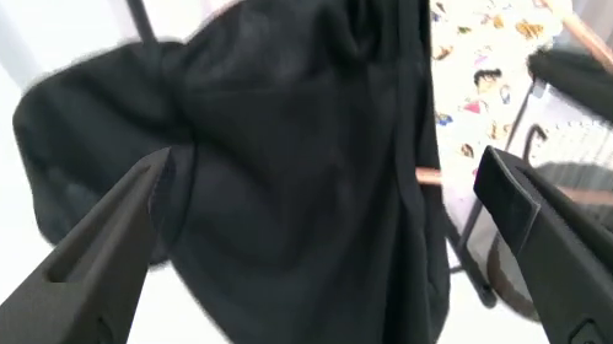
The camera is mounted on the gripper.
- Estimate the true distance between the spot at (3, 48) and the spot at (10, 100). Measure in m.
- About 0.170m
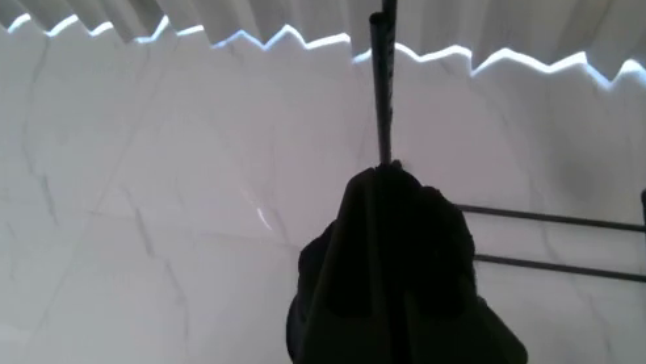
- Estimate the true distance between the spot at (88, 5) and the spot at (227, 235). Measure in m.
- About 1.015m
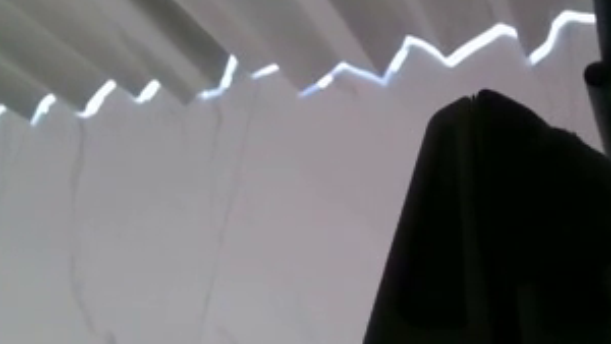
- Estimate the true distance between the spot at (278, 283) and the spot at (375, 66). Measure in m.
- About 0.517m
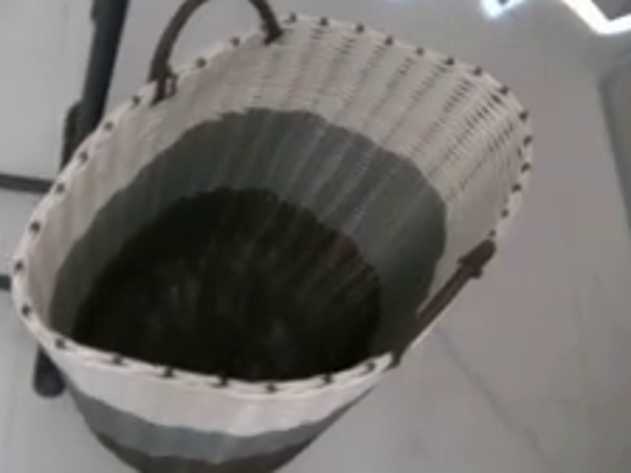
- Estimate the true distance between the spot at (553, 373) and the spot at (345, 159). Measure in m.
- About 0.506m
